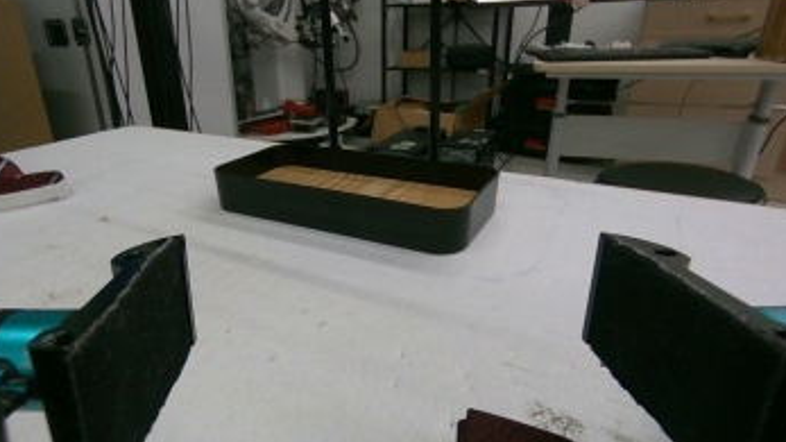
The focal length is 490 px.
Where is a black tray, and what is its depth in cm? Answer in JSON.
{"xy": [436, 227], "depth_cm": 29.2}
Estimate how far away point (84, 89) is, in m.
2.059
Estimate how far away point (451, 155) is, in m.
1.745
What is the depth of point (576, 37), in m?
2.588
